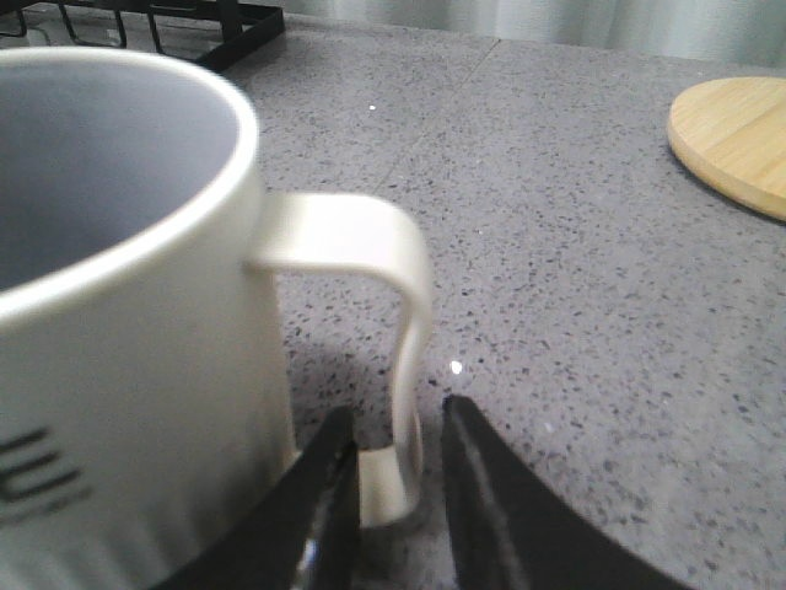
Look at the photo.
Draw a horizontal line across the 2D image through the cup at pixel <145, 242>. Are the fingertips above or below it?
Below.

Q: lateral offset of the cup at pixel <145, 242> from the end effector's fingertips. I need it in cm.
Left: 2.7 cm.

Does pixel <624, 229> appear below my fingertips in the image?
No.

